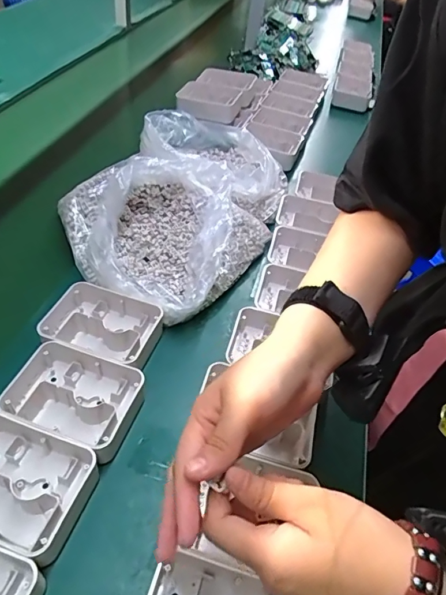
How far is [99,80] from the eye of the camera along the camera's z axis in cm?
120.9

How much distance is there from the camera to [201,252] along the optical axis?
58.1cm

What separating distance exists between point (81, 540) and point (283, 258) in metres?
0.476

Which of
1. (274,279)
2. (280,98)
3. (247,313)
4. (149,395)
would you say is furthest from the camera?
(280,98)

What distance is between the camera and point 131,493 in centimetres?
42.3

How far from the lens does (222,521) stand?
233 millimetres

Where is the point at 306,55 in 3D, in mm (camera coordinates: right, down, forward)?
(242, -708, 1260)

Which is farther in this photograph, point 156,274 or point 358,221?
point 156,274

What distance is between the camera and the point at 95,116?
0.955 m

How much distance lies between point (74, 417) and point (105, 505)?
3.88 inches

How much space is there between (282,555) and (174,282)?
0.413m

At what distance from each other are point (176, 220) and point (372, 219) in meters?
0.386

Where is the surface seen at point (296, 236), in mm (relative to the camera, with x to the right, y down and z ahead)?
(117, -97, 685)

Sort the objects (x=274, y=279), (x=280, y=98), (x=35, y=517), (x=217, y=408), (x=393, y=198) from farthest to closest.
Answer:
(x=280, y=98), (x=274, y=279), (x=35, y=517), (x=393, y=198), (x=217, y=408)

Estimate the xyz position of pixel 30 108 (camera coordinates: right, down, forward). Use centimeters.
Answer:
(-45.1, -44.4, 99.7)

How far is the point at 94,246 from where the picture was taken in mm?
576

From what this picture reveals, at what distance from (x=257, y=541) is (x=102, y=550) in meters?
0.233

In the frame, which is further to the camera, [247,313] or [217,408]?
[247,313]

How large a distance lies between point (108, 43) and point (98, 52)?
0.078m

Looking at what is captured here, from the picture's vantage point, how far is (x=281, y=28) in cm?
132.3

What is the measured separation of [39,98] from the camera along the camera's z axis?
1.017 meters

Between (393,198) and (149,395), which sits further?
(149,395)

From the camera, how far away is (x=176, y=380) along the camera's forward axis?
0.514m
